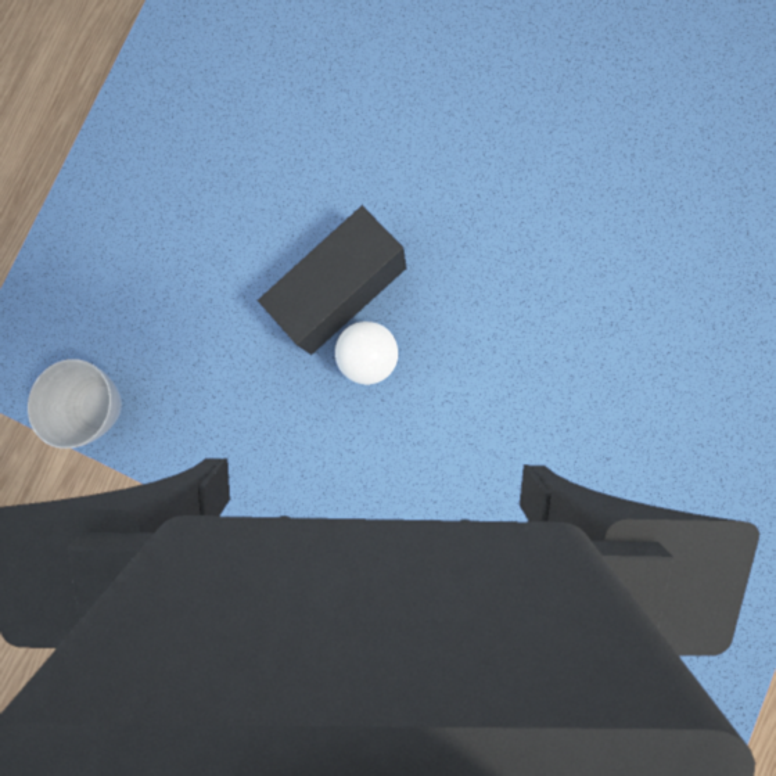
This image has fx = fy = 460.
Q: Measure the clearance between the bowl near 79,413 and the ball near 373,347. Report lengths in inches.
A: 9.7
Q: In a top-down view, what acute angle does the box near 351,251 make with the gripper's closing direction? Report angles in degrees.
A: 43
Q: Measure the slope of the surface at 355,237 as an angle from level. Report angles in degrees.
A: 0
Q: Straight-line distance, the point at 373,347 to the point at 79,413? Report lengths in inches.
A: 14.5
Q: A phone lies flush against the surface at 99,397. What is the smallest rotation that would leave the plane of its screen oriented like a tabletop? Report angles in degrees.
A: 0
